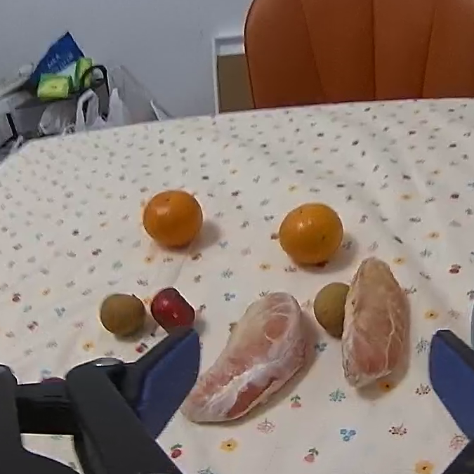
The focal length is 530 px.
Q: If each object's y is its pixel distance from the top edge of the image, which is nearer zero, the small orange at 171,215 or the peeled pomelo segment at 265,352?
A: The small orange
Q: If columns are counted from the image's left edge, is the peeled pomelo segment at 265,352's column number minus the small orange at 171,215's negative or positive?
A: Positive
